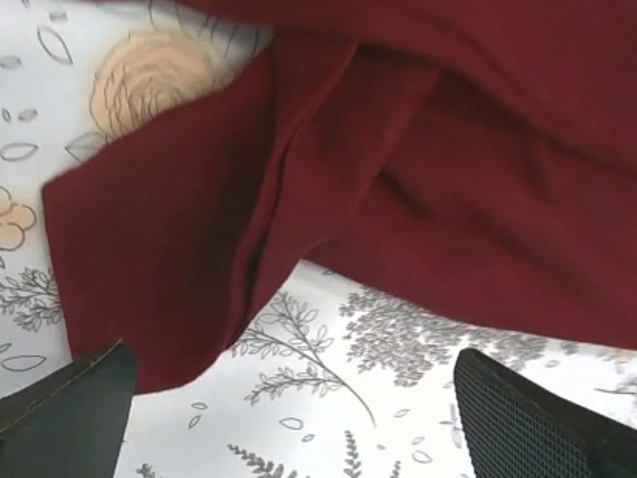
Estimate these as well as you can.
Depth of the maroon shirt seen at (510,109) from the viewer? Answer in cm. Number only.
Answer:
20.0
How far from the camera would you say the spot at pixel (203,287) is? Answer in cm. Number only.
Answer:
17.4
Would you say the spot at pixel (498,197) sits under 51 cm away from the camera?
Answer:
yes
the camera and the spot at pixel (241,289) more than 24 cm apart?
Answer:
no
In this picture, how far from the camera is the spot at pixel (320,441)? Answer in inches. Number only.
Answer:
8.2
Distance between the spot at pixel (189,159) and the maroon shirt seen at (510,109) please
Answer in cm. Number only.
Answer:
10.4
